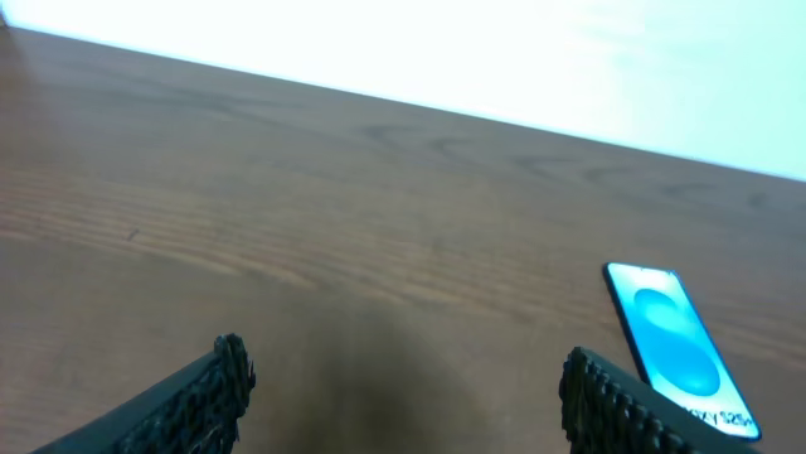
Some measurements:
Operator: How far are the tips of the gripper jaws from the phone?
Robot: About 12.7 inches from the phone.
